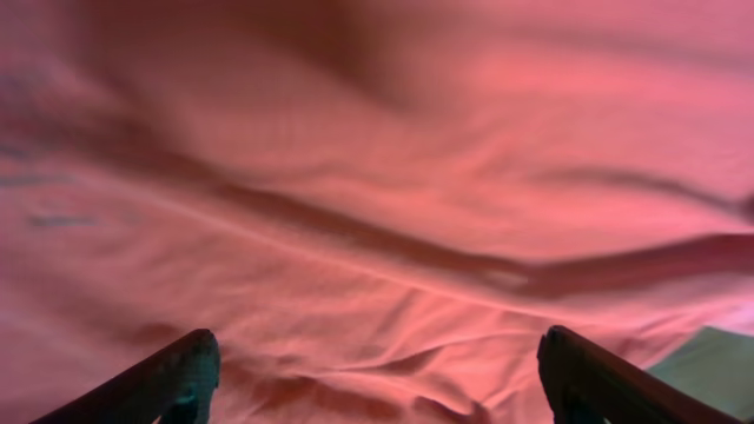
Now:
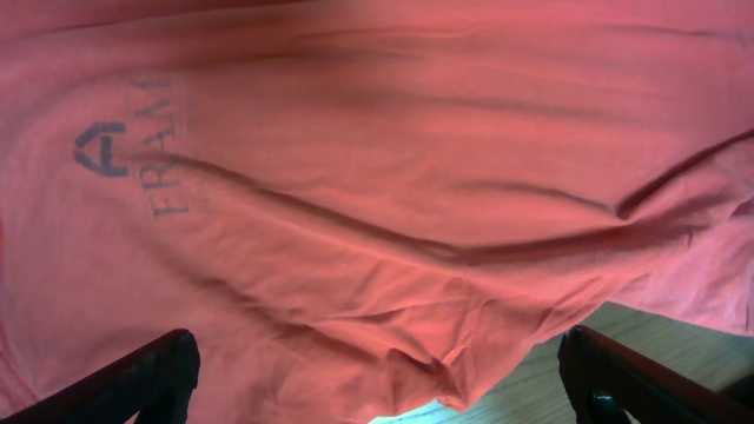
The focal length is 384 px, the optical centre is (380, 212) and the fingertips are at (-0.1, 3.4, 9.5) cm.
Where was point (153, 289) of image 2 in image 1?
[47, 347]
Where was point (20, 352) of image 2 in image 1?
out of view
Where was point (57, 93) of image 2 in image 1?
out of view
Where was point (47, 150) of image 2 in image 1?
out of view
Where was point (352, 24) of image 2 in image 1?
out of view
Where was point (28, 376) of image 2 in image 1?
out of view
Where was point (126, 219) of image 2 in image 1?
out of view
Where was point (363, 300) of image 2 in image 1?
[388, 343]
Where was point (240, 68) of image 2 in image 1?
out of view
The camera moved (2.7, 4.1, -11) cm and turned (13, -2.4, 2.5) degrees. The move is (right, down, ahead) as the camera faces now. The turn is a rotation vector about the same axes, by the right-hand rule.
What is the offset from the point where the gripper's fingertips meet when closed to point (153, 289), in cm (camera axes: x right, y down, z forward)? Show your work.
Same point in image 1: (47, 347)
Lens distortion: small
With the camera's turn undone = (47, 347) rotated by (-13, 2.4, -2.5) degrees = (46, 464)
Shift in y = 464 - 289 = 175 px
Pixels from centre = 464 - 212 = 252 px
Depth = (focal length * move down - pixels from centre * move ahead) / shift = (384 * 4.1 - 252 * (-11)) / 175 = (1574.4 - (-2772)) / 175 = 4346.4 / 175 = 24.8 cm
Right of the camera = (x - centre x) * depth / focal length = (153 - 380) * 24.8 / 384 = -14.7 cm
Down from the camera = (y - centre y) * depth / focal length = (289 - 212) * 24.8 / 384 = 5.0 cm
From the fingertips = (right, down, depth) - fingertips = (-14.7, 5.0, 24.8) - (-0.1, 3.4, 9.5) = (-14.6, 1.6, 15.3) cm
Would the fingertips close on that exact spot? no
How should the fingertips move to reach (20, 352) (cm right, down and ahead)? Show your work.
Same point in image 1: out of view, so can't triangulate
Depth: about 23.4 cm
Right of the camera: about -22.2 cm
Down from the camera: about 8.6 cm
From the fingertips = (right, down, depth) - fingertips = (-22.2, 8.6, 23.4) - (-0.1, 3.4, 9.5) = (-22.1, 5.2, 13.9) cm
Would the fingertips close on that exact spot? no
